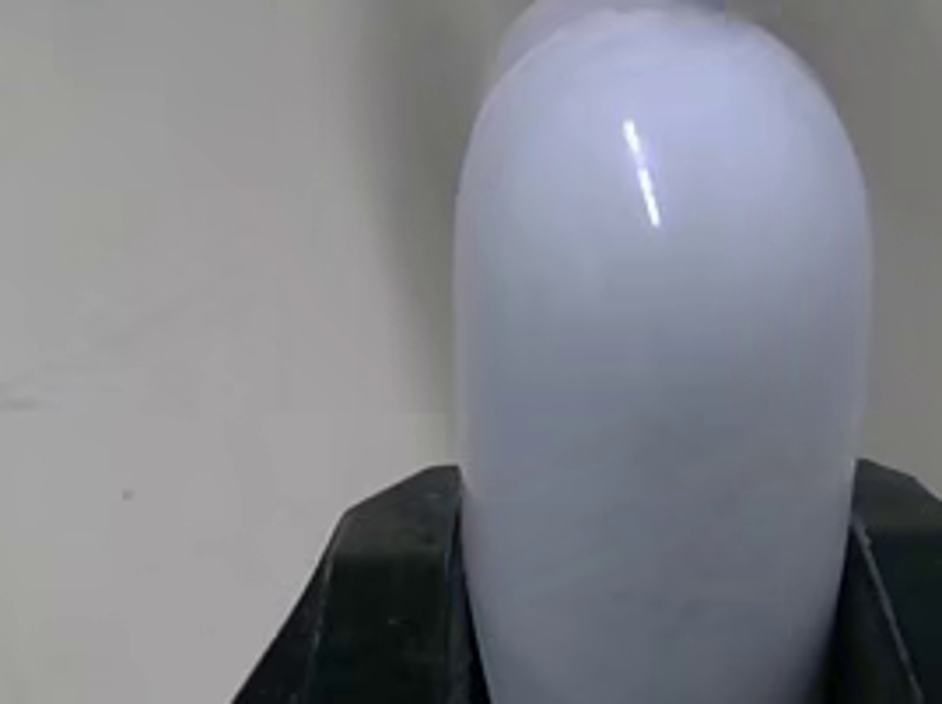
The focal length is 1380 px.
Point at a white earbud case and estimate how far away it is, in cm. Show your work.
Position in the image: (663, 429)
Edges: (456, 441), (859, 441)
Span in the image = 859 - 456 = 403 px
Real span ≈ 2.1 cm
Depth = focal length × real span / span in the image = 1380 × 2.1 / 403 = 7.2 cm
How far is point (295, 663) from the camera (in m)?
0.07
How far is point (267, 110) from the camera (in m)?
0.22
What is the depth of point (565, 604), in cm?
7.0
